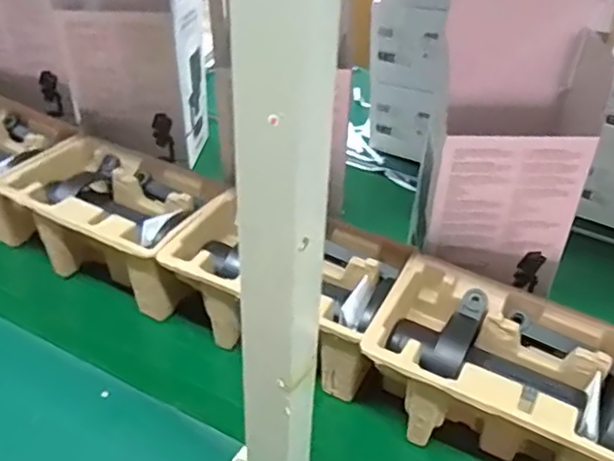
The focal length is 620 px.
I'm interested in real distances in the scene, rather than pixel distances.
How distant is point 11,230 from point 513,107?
1.949 feet

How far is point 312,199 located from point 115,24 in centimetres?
59.2

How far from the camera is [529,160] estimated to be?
58.5 cm

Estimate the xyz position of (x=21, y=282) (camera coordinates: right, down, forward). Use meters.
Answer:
(-0.378, 0.069, 0.837)

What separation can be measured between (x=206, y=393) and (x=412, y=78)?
1.685 ft

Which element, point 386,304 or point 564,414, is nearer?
point 564,414

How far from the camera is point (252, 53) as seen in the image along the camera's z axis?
0.29 meters

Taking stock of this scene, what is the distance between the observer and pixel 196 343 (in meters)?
0.74

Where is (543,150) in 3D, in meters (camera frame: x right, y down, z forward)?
(0.226, -0.077, 0.580)

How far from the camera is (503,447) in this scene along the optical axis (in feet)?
1.79

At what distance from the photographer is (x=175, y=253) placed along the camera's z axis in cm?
61.1

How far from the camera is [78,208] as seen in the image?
2.151 ft

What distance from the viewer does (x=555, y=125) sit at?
68.6 cm

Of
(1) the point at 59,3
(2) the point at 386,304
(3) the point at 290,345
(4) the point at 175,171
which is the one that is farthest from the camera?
(1) the point at 59,3

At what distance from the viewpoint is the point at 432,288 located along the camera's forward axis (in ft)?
2.00

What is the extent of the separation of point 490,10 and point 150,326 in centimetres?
52.0

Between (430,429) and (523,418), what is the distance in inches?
4.12

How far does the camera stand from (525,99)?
661mm

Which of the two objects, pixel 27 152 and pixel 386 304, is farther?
pixel 27 152

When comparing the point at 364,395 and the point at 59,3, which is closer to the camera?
the point at 364,395

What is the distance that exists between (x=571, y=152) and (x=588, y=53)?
0.430 ft

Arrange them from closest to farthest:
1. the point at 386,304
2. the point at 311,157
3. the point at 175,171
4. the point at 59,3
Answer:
the point at 311,157
the point at 386,304
the point at 175,171
the point at 59,3

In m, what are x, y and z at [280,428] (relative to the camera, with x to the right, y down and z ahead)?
(-0.018, 0.138, 0.432)
